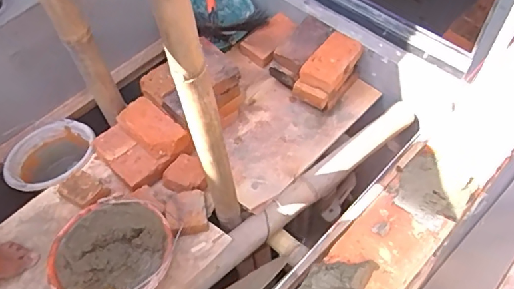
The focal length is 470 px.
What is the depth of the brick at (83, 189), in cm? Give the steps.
Edges: (68, 177), (94, 202)
Physical size ≈ 9.2 cm
Size in the image = √((94 − 68)² + (202 − 177)²) = 36 px
Depth = focal length × physical size / size in the image = 470 × 9.2 / 36 = 120.1 cm
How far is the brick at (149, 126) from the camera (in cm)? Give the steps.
Edges: (128, 104), (189, 153)
Physical size ≈ 20.6 cm
Size in the image = √((189 − 128)² + (153 − 104)²) = 78 px
Depth = focal length × physical size / size in the image = 470 × 20.6 / 78 = 124.1 cm
